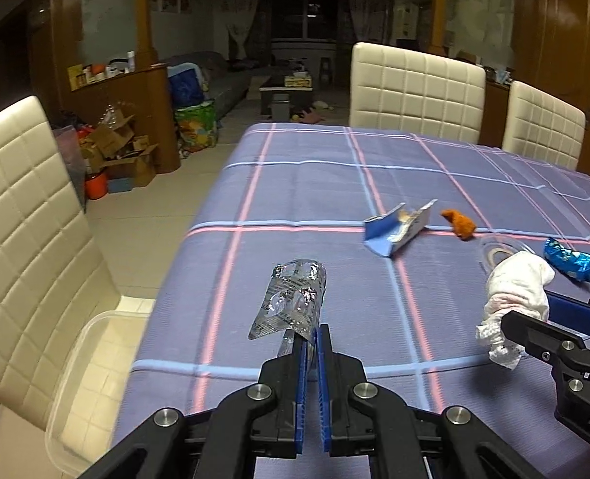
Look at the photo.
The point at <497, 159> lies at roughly 54.1 cm from the camera.
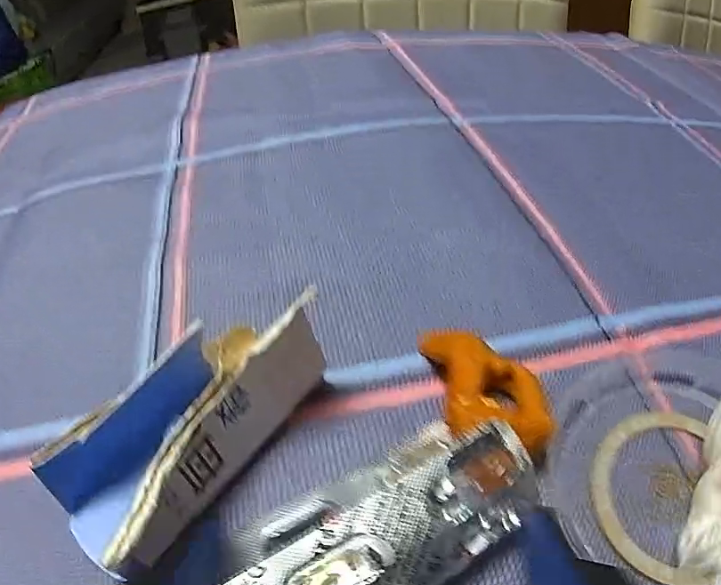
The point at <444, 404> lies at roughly 15.4 cm from the camera.
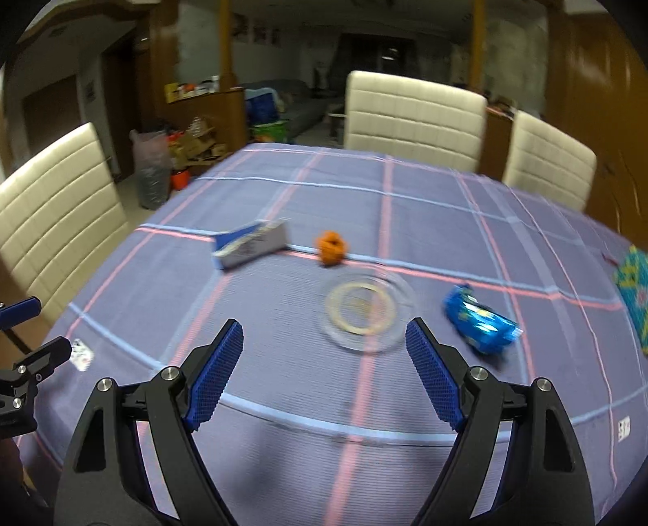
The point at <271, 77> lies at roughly 361.2 cm from the camera.
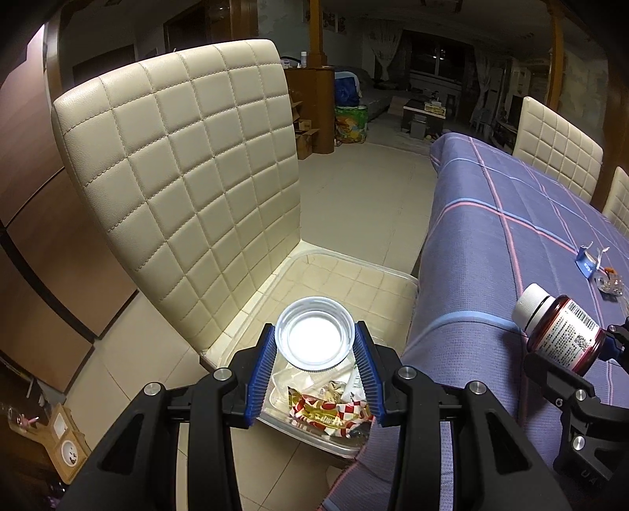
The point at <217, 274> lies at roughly 40.1 cm from the camera.
